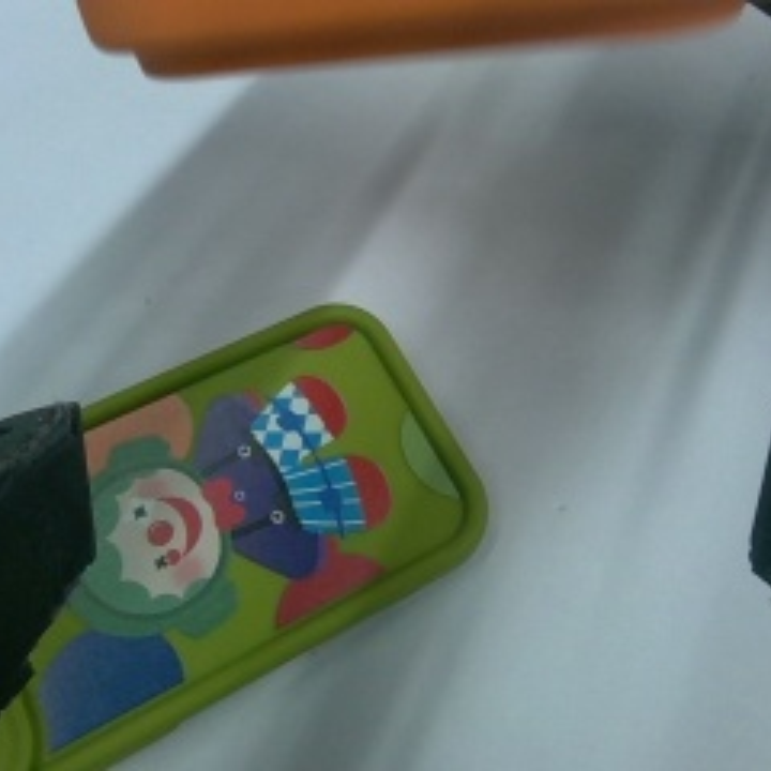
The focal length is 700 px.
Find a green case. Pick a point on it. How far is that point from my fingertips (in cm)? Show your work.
Where the fingertips would meet: at (419, 432), depth ~ 11.4 cm
Green case: at (242, 515), depth ~ 16.3 cm
Forward = object depth - fingertip depth = 16.3 - 11.4 = 4.9 cm
Right of the fingertips ~ -3.7 cm
Down from the fingertips ~ 2.3 cm
Total distance = sqrt(forward**2 + right**2 + down**2) = sqrt(4.9**2 + (-3.7)**2 + 2.3**2) = 6.6 cm
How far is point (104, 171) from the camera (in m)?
0.21
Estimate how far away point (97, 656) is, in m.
0.15
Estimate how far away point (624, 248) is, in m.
0.22
